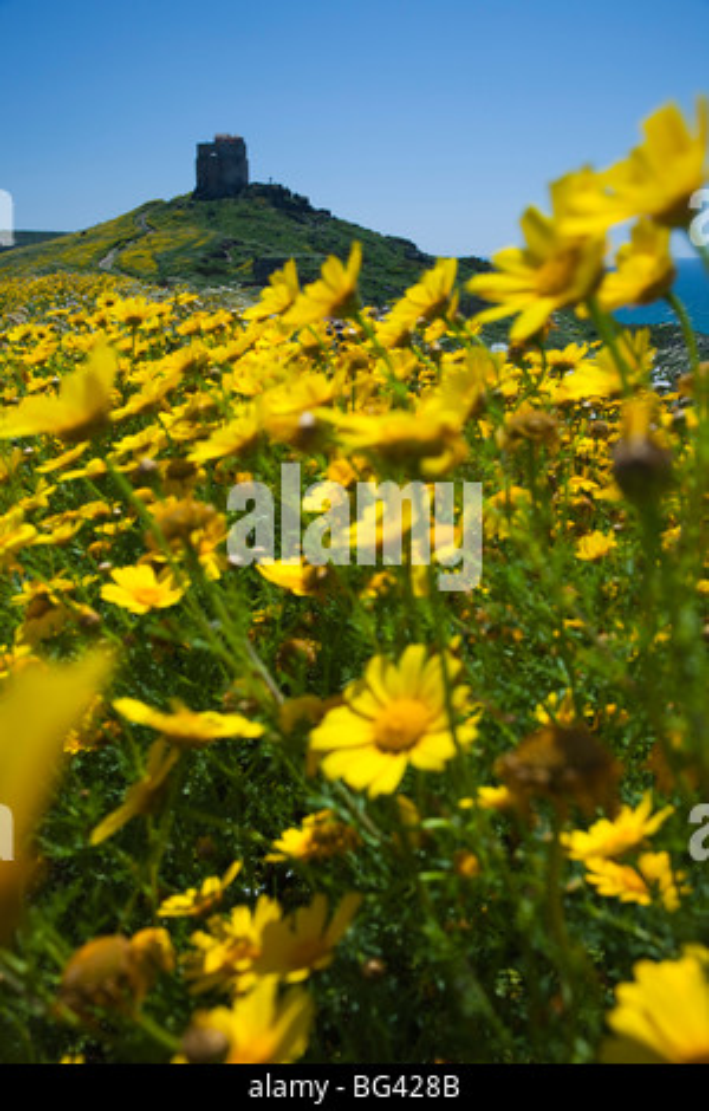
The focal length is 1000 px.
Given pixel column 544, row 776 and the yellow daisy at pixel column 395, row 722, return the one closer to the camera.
pixel column 544, row 776
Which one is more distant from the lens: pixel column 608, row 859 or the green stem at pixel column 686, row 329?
pixel column 608, row 859
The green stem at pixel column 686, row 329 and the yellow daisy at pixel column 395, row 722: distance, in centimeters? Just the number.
13.7
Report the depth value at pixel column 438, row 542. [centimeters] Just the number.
32.0
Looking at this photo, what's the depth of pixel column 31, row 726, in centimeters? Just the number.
28.9
